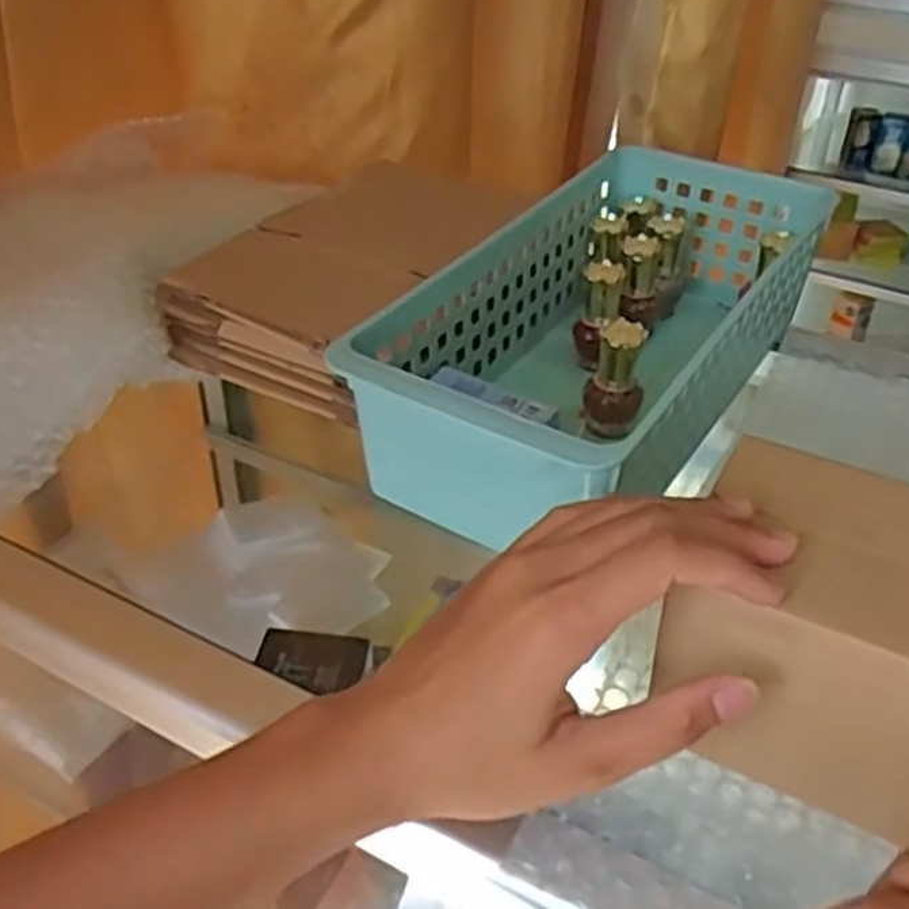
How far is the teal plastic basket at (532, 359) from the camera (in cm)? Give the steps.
Edge pixels: (381, 500), (827, 189)
Real size ≈ 28.5 cm
Apparent size = sqrt((827 - 381)^2 + (500 - 189)^2) = 544 px
Focal length ≈ 960 px
Depth = focal length * real size / apparent size = 960 * 28.5 / 544 = 50.3 cm
